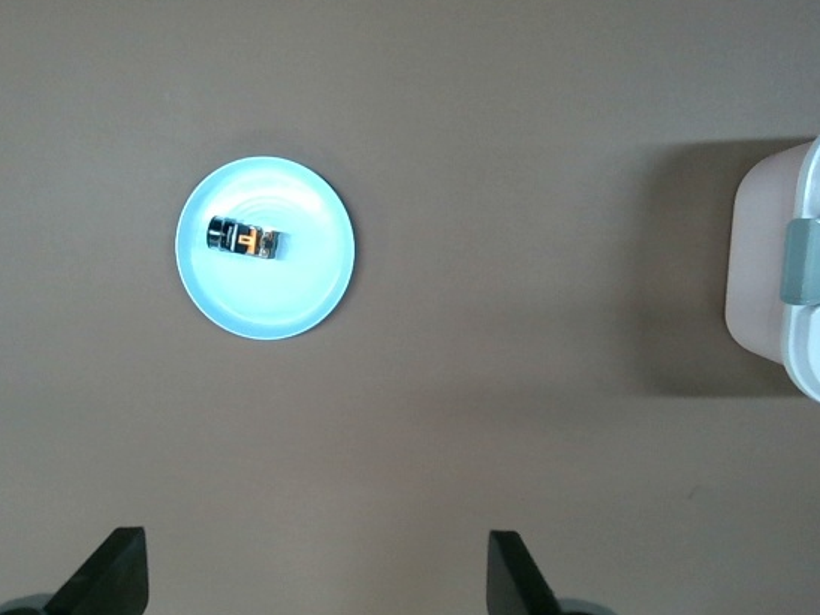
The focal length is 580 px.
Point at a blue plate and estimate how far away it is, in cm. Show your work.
Position in the image: (256, 298)
Edges: (264, 157), (264, 338)
Apparent span = 338 − 157 = 181 px
True span ≈ 18.4 cm
Depth = focal length × true span / apparent span = 580 × 18.4 / 181 = 59.0 cm
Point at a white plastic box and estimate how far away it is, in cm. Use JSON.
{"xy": [775, 310], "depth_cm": 47.2}
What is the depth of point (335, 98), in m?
0.578
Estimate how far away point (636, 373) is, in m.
0.607
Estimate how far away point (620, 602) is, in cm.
65.3
